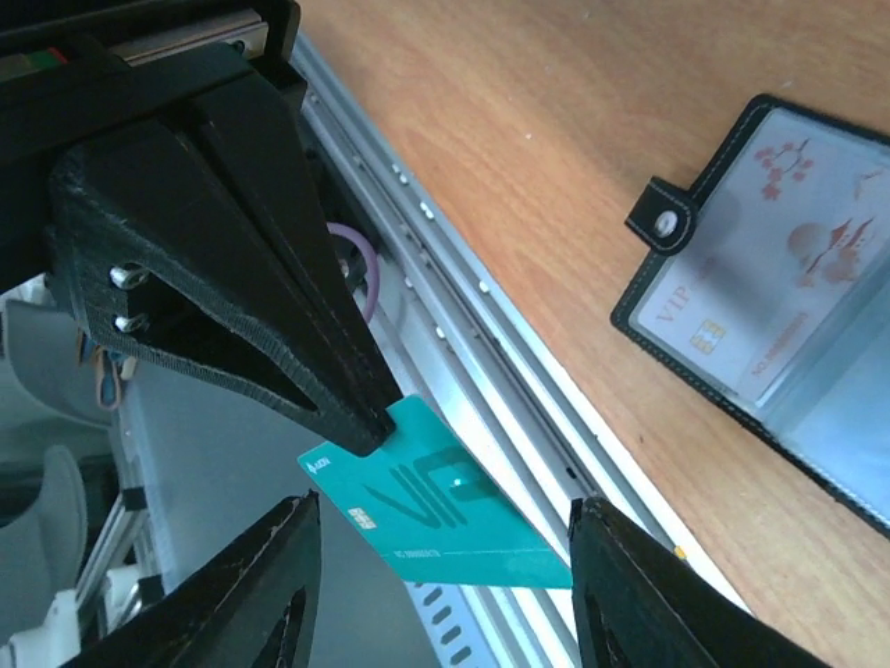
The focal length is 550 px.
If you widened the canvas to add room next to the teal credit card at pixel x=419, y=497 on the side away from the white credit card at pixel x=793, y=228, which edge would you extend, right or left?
Left.
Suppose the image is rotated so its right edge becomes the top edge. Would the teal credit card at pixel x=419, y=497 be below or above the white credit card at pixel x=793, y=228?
Below.
